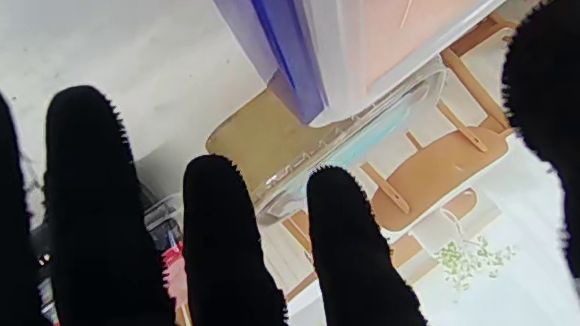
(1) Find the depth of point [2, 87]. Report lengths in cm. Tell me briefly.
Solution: The distance between the lens and point [2, 87] is 18.8 centimeters.
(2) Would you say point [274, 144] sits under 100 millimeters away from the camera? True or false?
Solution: false
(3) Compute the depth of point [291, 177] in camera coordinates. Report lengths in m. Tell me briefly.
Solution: The camera sees point [291, 177] at a depth of 0.347 meters.
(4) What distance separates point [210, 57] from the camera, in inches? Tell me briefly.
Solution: The camera sees point [210, 57] at a depth of 10.4 inches.
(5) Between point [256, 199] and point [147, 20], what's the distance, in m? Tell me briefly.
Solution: The actual distance between point [256, 199] and point [147, 20] is close to 0.160 meters.
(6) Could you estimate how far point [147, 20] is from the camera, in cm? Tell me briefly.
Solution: The z-distance from the camera to point [147, 20] is 20.7 centimeters.
